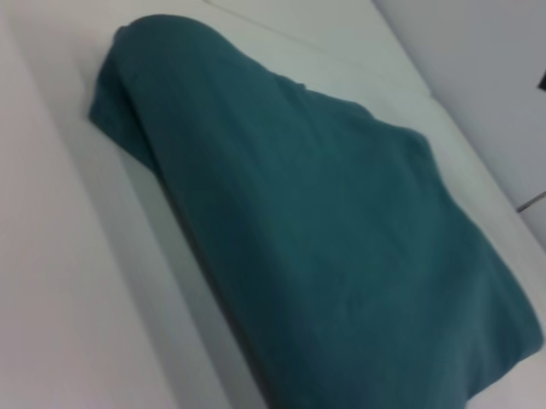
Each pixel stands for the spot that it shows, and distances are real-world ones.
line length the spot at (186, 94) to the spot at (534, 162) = 573mm.
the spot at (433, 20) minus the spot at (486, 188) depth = 107mm.
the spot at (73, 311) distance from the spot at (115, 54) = 122mm.
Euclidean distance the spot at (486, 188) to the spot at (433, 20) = 265mm.
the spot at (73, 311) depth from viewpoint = 168mm.
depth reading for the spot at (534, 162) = 659mm.
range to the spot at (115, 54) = 235mm.
